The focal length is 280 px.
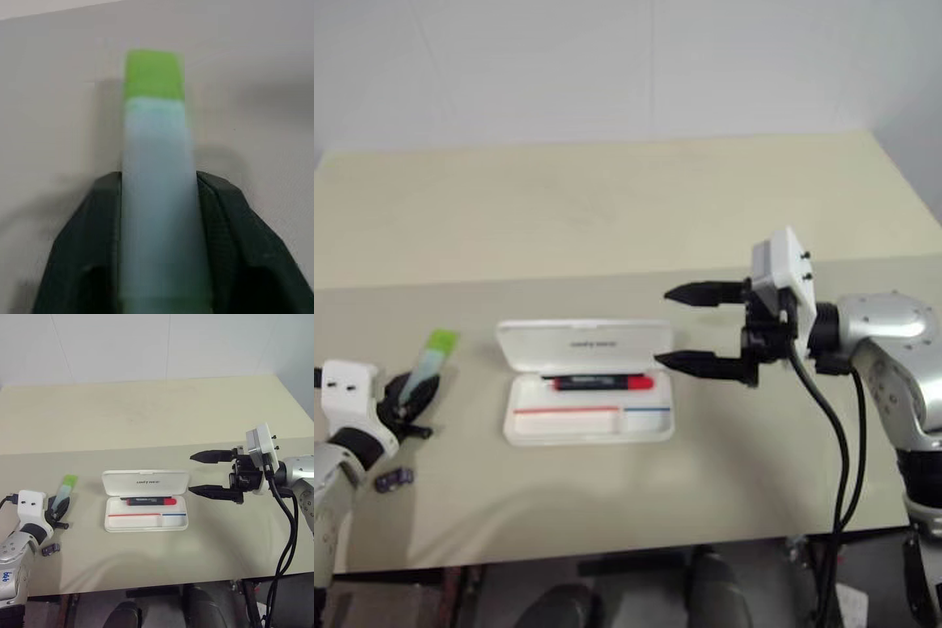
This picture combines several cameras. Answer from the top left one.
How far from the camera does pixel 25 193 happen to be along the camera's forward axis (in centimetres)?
10.5

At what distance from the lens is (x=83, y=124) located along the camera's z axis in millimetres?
125

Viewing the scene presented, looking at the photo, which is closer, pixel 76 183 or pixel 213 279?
pixel 213 279

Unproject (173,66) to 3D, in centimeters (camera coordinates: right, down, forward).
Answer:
(0.7, -4.2, 13.2)

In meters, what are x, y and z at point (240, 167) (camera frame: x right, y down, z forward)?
(0.031, 0.004, 0.107)

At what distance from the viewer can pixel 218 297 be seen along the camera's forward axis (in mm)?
69

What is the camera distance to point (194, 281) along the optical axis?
73 mm

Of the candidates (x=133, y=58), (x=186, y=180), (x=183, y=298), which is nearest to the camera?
(x=183, y=298)

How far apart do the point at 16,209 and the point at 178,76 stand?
0.089 meters

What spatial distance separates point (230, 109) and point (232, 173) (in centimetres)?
3.5

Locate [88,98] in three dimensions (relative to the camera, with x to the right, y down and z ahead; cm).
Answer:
(-3.4, -2.9, 13.6)

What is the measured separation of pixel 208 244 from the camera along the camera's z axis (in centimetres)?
7.8

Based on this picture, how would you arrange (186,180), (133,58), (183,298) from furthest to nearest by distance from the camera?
(133,58) > (186,180) > (183,298)

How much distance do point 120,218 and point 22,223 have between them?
43mm

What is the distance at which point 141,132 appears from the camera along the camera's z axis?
0.106 metres

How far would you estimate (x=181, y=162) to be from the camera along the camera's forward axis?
0.101 meters

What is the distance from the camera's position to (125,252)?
0.076m

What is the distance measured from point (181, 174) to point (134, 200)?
20 mm

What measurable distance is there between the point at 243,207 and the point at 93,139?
0.070 meters

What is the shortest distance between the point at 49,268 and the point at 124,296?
0.068 feet

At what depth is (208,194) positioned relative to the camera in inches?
3.31

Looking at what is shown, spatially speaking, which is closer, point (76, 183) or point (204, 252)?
point (204, 252)
